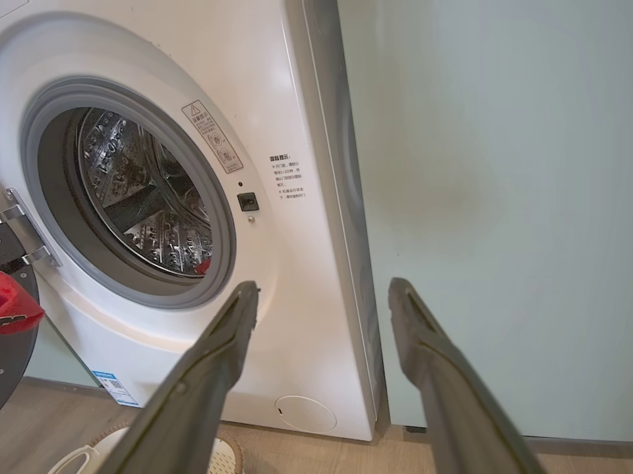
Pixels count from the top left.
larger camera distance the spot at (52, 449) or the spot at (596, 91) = spot at (52, 449)
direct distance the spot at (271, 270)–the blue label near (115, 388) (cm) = 55.8
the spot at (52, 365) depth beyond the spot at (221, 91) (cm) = 43.9
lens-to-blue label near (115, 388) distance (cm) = 70.6
